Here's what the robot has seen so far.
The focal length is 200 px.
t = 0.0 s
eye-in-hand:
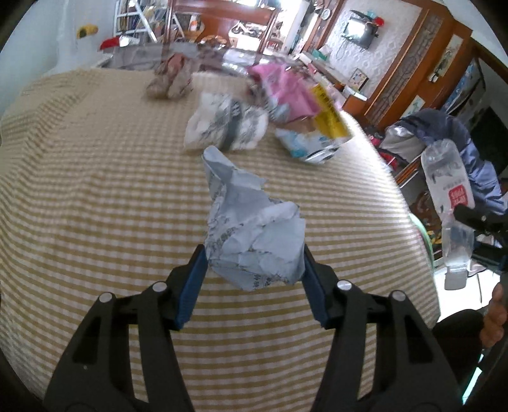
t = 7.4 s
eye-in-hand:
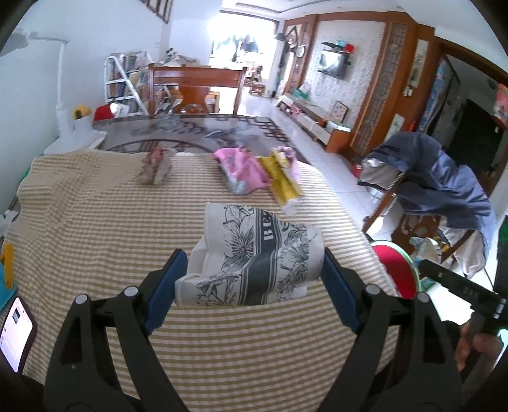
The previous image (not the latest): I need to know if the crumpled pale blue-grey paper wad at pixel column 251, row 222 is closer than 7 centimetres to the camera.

no

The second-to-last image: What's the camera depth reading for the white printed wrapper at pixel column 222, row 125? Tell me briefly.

Looks like 19.3 centimetres.

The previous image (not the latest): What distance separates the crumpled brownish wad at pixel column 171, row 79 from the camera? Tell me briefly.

Close to 22.4 centimetres.

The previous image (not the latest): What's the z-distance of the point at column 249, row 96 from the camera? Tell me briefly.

Around 31.6 centimetres.

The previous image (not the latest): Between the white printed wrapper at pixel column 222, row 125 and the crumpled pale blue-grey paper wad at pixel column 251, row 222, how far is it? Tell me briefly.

approx 13.2 centimetres

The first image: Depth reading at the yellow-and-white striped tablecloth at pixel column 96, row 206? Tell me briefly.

Somewhere near 14.0 centimetres.

